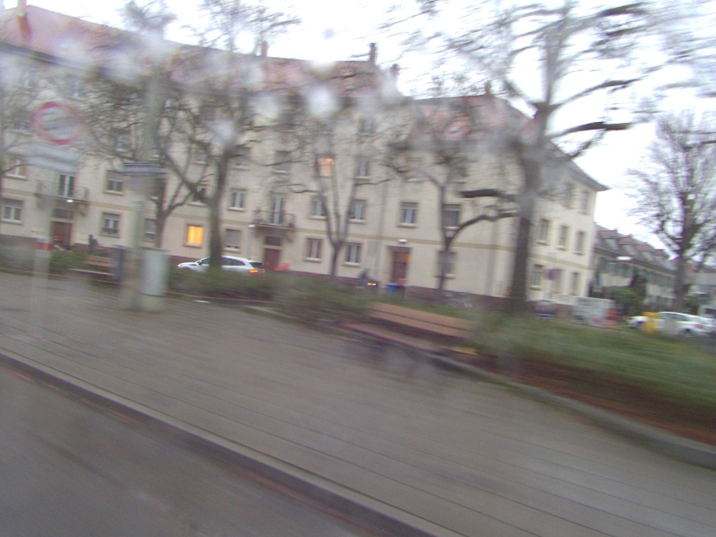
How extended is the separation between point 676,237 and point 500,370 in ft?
154

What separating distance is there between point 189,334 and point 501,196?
849cm

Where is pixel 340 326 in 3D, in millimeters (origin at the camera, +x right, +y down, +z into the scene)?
(-370, 1167, 9095)

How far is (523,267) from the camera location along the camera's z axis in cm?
1146

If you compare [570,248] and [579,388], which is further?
[570,248]

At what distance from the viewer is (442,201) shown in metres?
24.7

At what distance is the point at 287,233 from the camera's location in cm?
3284

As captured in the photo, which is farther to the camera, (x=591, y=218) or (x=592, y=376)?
(x=591, y=218)

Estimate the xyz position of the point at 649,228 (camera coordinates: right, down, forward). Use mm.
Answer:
(26222, -3480, 40159)

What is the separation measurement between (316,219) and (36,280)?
2116 cm

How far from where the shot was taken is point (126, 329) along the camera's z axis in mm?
7276

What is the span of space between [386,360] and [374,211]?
24.8 m

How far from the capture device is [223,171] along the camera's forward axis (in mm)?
17787

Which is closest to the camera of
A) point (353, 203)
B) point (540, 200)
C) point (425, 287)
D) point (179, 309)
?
point (179, 309)

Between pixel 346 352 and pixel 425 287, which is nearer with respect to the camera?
pixel 346 352

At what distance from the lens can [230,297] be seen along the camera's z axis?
12.7 m

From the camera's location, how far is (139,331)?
23.7 feet

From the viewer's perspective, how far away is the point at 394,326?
8.01 m

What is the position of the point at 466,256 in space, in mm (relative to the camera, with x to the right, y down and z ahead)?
(6983, -726, 28435)

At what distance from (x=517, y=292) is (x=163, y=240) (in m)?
28.8

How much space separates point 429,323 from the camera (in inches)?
267

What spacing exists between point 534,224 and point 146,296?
373 inches

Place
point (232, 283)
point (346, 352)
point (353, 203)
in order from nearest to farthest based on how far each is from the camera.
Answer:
point (346, 352) < point (232, 283) < point (353, 203)
